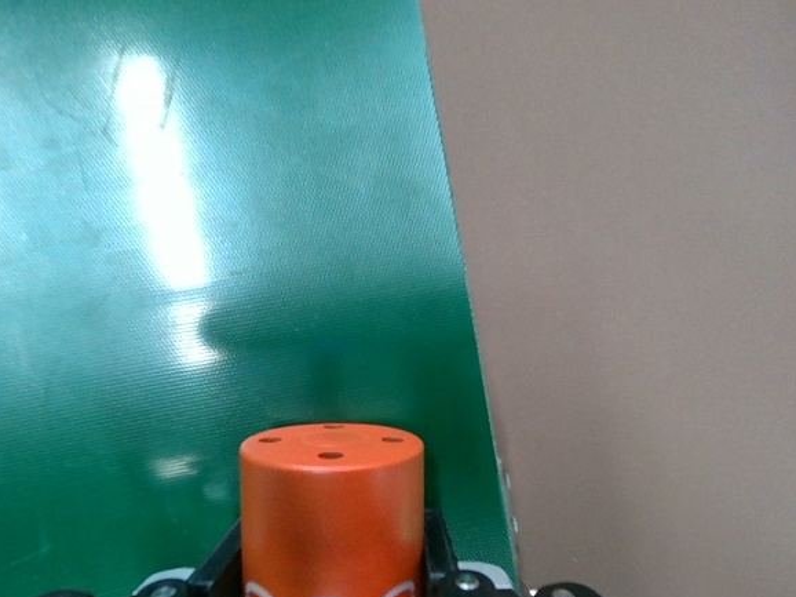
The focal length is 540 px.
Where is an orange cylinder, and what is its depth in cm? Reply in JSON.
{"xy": [333, 490], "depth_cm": 11.1}
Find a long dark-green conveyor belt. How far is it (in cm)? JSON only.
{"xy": [193, 233], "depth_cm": 15.0}
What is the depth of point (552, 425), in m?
0.234
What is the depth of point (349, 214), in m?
0.153
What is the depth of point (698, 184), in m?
0.239
